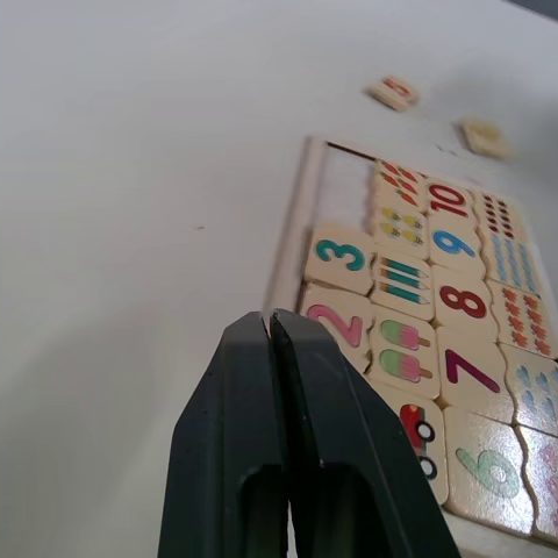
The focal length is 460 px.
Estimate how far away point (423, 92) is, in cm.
33.9
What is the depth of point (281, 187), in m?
0.225
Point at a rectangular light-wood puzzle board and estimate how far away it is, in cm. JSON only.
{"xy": [417, 266], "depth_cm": 20.4}
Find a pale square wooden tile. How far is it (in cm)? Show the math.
Location: (345, 313)
Edges: (312, 283), (369, 342)
Size in the image = √((369 - 312)² + (342 - 283)²) = 82 px
Actual size ≈ 3.1 cm
Depth = focal length · actual size / size in the image = 460 · 3.1 / 82 = 17.4 cm
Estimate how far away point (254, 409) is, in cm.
6.4
